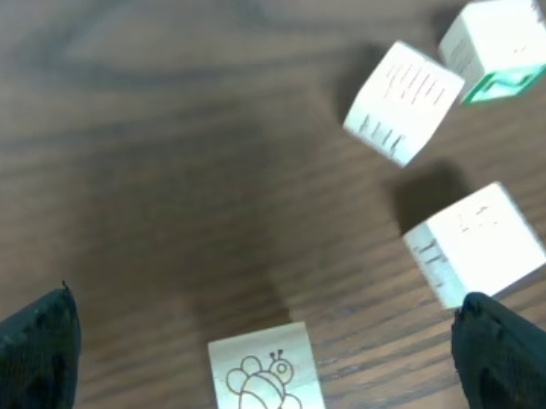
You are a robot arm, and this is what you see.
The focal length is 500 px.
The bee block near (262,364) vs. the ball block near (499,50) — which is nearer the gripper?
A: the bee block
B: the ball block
A
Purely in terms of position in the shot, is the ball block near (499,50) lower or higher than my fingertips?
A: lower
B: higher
B
